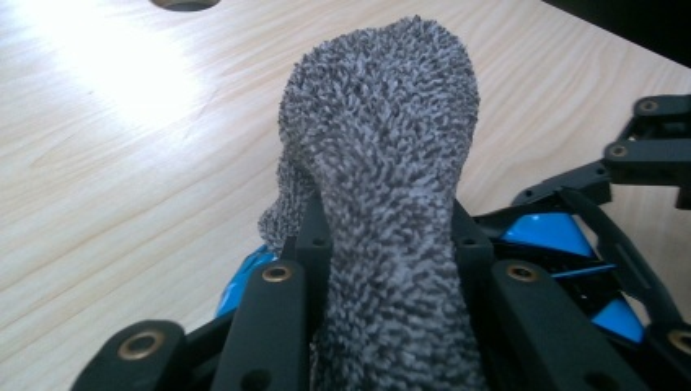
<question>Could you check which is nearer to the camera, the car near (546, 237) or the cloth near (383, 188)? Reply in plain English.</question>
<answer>That's the cloth.</answer>
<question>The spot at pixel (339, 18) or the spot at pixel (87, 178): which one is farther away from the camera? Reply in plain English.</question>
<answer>That would be the spot at pixel (339, 18).</answer>
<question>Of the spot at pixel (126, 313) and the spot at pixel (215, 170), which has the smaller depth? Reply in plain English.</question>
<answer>I'd say the spot at pixel (126, 313).</answer>
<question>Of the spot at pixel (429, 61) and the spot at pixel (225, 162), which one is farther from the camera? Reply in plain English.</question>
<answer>The spot at pixel (225, 162) is more distant.</answer>
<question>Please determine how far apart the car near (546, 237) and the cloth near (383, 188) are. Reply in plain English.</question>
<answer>Close to 9.0 centimeters.</answer>
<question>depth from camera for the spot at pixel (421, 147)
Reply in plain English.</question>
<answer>8.3 centimeters.</answer>
